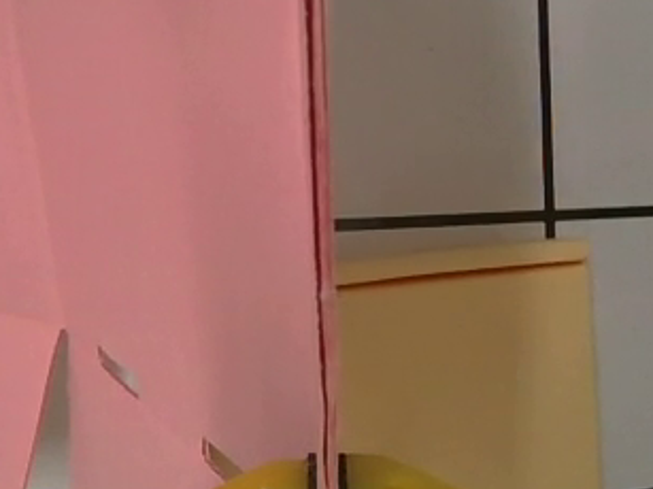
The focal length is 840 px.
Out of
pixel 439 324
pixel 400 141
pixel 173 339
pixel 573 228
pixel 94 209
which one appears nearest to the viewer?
pixel 173 339

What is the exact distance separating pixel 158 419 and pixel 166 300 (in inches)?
1.06

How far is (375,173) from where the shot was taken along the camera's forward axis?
0.855 ft

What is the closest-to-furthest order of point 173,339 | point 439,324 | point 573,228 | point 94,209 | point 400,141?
point 173,339, point 94,209, point 439,324, point 400,141, point 573,228

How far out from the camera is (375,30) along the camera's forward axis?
25.9 centimetres

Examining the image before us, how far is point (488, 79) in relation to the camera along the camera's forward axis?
27.3 cm

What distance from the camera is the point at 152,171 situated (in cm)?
13.1

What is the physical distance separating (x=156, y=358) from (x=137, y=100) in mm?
45

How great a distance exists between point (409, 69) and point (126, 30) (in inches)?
5.83

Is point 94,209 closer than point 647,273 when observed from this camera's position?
Yes

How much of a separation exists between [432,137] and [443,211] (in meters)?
0.024

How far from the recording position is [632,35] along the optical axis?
0.292m

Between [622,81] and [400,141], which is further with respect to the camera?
[622,81]

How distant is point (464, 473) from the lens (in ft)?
0.747

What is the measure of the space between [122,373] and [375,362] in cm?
7.5

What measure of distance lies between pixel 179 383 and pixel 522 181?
6.78 inches

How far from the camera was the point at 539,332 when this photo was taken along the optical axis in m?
0.234

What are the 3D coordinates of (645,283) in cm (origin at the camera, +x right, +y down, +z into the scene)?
(11.2, 1.4, 29.7)

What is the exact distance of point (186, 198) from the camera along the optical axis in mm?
121

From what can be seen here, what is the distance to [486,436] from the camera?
22.9cm

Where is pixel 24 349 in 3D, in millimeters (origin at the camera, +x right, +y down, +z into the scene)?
(-70, 24, 195)

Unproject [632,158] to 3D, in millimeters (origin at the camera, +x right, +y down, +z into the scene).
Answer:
(107, -30, 293)

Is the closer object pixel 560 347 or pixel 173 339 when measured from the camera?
pixel 173 339
